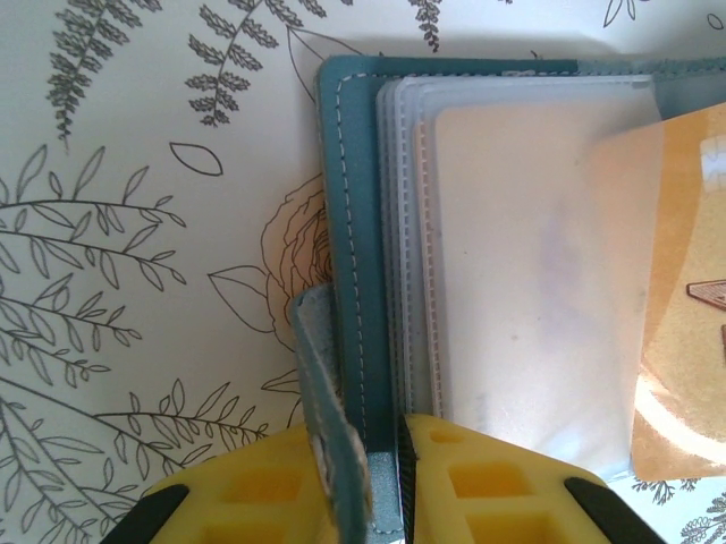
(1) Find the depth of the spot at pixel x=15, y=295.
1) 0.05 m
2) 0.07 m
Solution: 2
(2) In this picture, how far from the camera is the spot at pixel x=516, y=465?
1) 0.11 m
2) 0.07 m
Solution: 2
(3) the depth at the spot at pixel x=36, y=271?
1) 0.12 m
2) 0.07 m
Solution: 2
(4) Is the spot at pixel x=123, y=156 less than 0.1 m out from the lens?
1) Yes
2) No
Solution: 1
